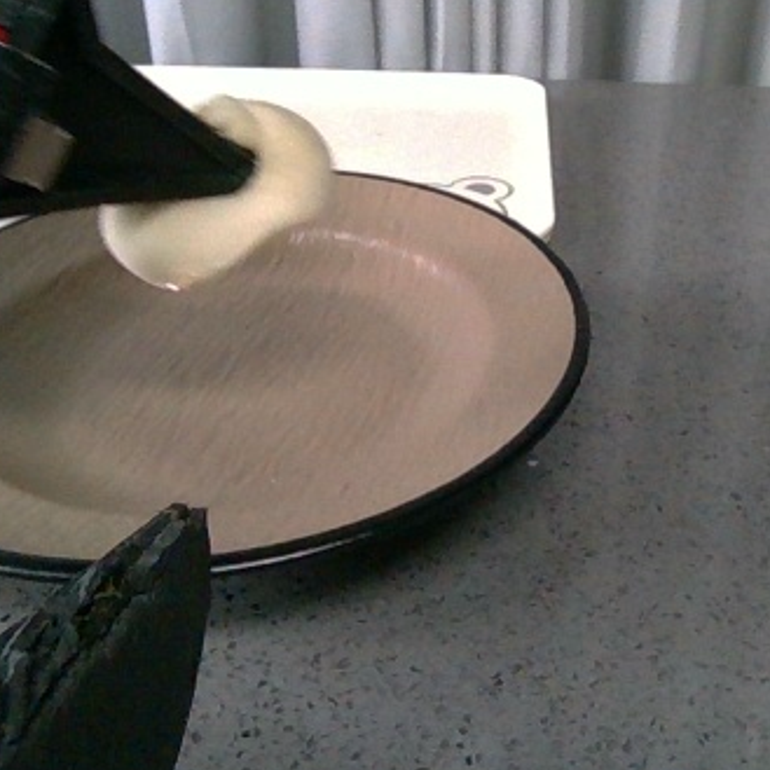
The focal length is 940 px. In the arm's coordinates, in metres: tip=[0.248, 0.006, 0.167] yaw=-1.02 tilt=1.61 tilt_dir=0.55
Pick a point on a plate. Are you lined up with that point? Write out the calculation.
Plate: pixel (29, 401)
Spot straight below the gripper: below the picture
Error right in the picture: about -0.153 m
Error up in the picture: about 0.166 m
Picture right, in the arm's axes = (cos(yaw), sin(yaw)) = (cos(-1.02), sin(-1.02)) = (0.523, -0.852)
Picture up, in the arm's axes = (-sin(yaw), cos(yaw)) = (0.852, 0.523)
Move = error right * picture right + error up * picture up = -0.153 * (0.523, -0.852) + 0.166 * (0.852, 0.523) = (0.061, 0.217) m
Target = tip + move = (0.248, 0.006) + (0.061, 0.217) = (0.309, 0.223) m
Length of the move = sqrt(0.061^2 + 0.217^2) = 0.225 m
Lined up (within 0.02 m)? 0.225 >= 0.02, so no
